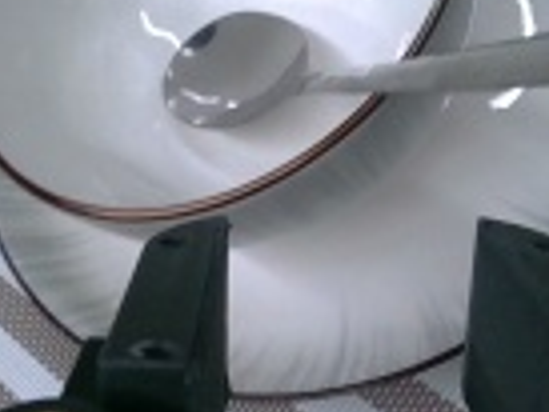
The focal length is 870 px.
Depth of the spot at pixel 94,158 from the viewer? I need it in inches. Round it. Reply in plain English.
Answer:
The spot at pixel 94,158 is at a depth of 8 inches.
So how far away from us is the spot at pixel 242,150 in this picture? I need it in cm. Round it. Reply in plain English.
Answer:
The camera sees the spot at pixel 242,150 at a depth of 22 centimeters.
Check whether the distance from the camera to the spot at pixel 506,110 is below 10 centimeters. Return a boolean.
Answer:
False
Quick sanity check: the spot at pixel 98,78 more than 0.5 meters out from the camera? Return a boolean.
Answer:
False
